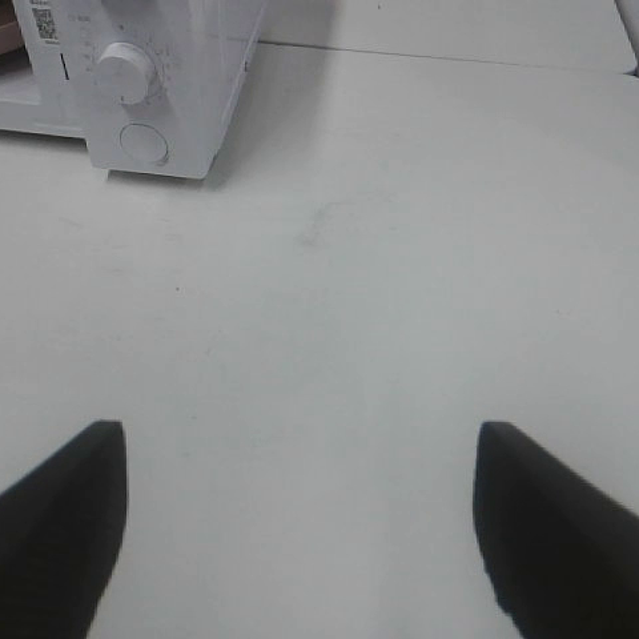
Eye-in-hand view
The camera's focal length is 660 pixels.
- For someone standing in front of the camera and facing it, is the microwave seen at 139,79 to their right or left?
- right
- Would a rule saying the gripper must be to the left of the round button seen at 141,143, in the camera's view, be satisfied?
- no
